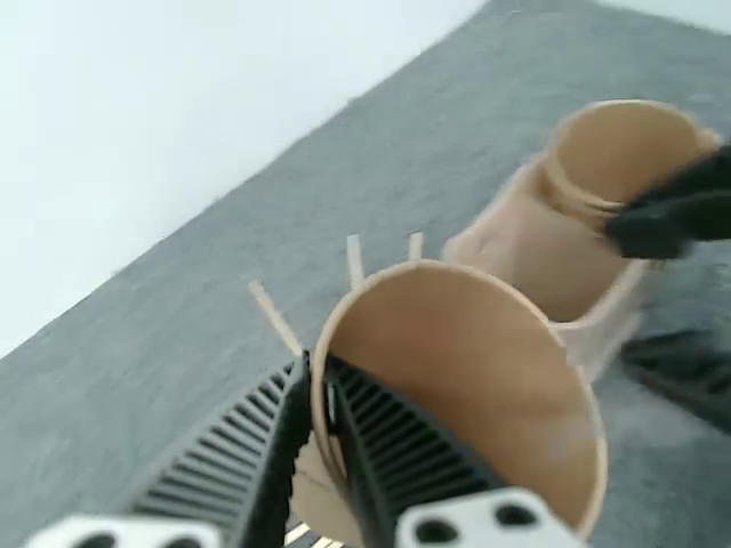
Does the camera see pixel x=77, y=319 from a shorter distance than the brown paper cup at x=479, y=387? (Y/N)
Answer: N
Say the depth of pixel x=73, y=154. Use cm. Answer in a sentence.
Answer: Measured from the camera, pixel x=73, y=154 is 41.2 cm away.
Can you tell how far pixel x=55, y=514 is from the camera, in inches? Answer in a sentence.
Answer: The depth of pixel x=55, y=514 is 14.2 in.
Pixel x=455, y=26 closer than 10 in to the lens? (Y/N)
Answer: N
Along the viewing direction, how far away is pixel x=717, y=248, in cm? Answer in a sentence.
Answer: The camera is separated from pixel x=717, y=248 by 40.2 cm.
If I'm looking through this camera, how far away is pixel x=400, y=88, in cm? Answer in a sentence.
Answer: The distance between the lens and pixel x=400, y=88 is 59.3 cm.
